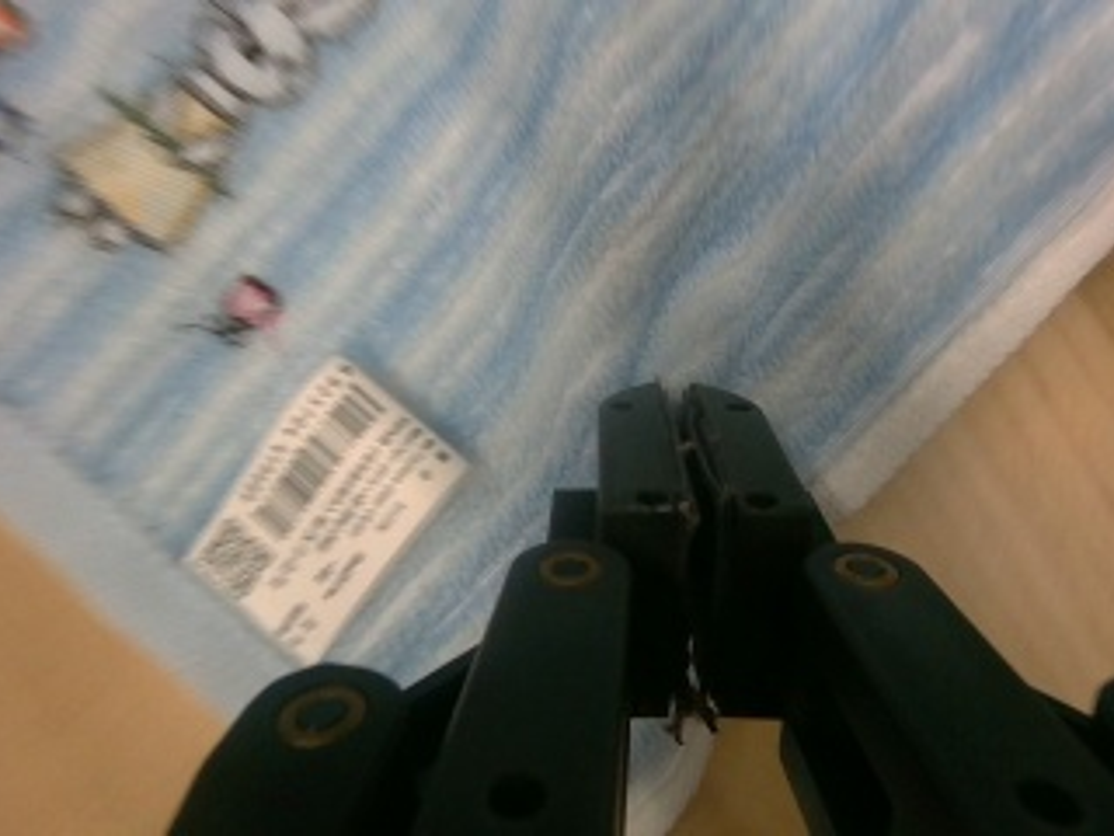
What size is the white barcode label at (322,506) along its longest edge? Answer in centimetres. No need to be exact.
4 centimetres
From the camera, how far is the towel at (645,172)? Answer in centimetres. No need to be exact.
11 centimetres
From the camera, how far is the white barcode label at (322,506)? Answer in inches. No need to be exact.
4 inches
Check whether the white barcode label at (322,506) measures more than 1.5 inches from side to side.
No
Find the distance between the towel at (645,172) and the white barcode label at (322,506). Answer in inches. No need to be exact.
3 inches
